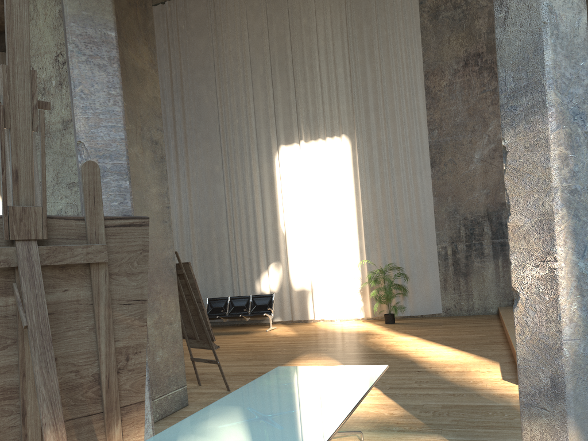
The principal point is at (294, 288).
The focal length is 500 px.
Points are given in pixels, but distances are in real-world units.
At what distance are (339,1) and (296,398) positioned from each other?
1138cm

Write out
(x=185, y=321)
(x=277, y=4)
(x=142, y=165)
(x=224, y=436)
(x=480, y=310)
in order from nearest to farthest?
1. (x=224, y=436)
2. (x=142, y=165)
3. (x=185, y=321)
4. (x=480, y=310)
5. (x=277, y=4)

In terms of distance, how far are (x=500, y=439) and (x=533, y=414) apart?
107cm

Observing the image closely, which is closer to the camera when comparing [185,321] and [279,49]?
[185,321]

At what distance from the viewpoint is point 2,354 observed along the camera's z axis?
1.25m

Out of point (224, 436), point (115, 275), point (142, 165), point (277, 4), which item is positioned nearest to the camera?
point (115, 275)

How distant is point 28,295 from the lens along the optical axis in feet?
3.91

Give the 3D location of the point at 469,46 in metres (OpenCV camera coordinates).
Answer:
(3.84, -5.28, 11.02)

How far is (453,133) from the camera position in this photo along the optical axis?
11249 millimetres

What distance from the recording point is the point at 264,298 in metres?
12.1

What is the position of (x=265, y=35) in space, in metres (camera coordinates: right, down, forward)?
(-0.72, -6.24, 12.46)

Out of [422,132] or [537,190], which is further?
[422,132]

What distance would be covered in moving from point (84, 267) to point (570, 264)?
7.39ft

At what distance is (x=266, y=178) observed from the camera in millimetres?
12659

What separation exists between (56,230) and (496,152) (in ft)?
37.0

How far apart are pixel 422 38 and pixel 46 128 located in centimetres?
955

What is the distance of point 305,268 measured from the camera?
12.5m

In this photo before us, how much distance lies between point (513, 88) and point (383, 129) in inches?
370

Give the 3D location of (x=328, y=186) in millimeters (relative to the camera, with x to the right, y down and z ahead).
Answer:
(826, -2474, 12193)

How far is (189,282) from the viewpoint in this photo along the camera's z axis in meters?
5.68

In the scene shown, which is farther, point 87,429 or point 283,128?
point 283,128

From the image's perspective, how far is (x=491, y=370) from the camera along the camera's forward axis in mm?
5872

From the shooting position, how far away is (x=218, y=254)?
523 inches
